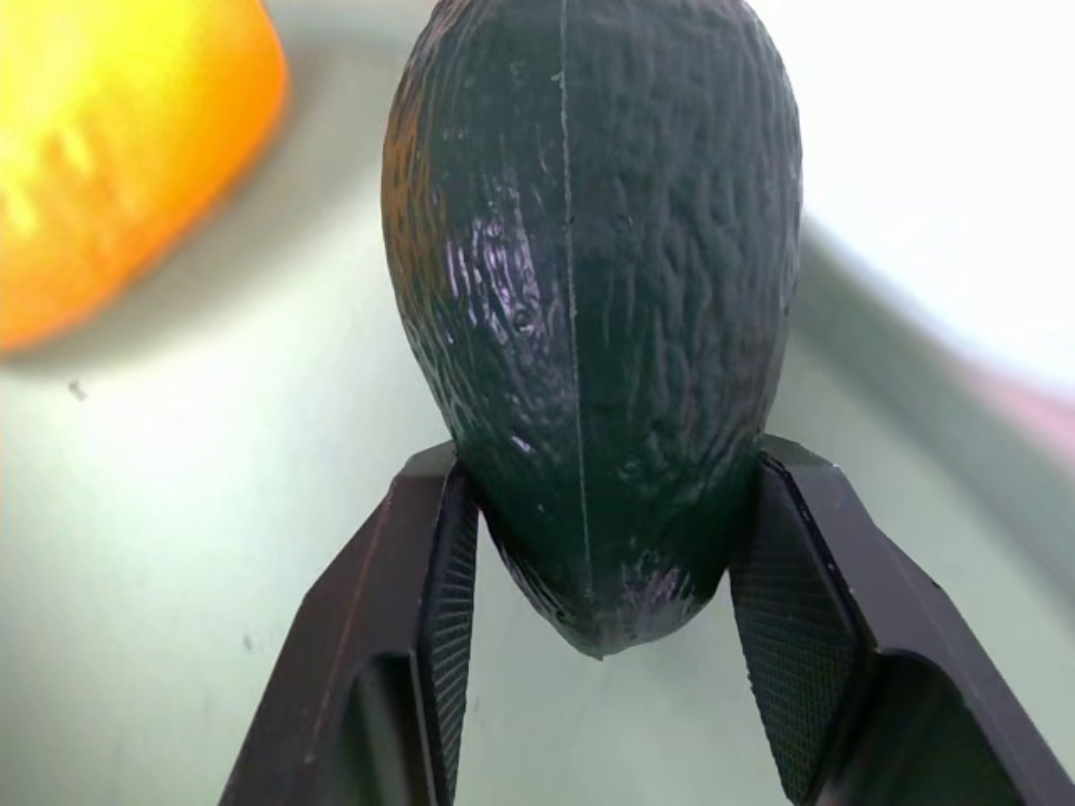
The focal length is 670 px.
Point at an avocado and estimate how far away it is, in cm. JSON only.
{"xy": [592, 172], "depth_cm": 6.1}
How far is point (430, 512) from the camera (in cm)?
7.1
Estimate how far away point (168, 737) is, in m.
0.12
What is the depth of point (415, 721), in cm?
6.1
